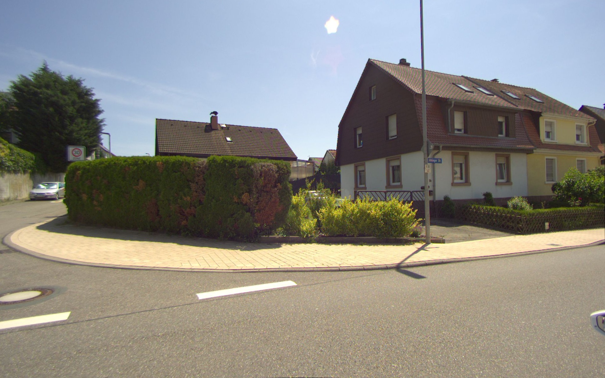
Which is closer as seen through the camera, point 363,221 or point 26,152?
point 363,221

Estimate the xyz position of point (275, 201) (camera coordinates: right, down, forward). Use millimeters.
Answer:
(-805, 276, 8634)

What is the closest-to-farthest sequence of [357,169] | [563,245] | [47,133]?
[563,245]
[357,169]
[47,133]

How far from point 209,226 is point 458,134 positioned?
14.3 metres

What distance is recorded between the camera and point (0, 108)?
28432 millimetres

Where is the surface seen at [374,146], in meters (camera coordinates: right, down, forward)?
(4.45, -2.75, 19.86)

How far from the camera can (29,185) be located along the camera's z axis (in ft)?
85.9

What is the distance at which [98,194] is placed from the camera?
408 inches

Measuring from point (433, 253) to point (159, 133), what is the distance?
2648 centimetres

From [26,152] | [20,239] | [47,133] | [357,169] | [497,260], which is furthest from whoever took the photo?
[47,133]

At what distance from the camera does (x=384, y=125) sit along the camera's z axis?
19044 mm

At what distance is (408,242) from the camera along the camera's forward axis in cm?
910

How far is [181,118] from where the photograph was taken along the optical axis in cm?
3081

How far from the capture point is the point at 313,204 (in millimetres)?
10874

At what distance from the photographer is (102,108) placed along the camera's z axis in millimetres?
34654

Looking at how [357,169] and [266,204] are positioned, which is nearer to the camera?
[266,204]

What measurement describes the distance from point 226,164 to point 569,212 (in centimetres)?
1507

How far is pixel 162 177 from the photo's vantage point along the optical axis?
9.47 m

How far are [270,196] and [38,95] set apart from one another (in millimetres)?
31450

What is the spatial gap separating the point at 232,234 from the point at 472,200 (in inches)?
508

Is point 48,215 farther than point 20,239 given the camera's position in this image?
Yes

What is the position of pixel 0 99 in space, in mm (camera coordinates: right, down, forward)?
(-28806, -8375, 29376)

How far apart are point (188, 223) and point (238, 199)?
70.9 inches
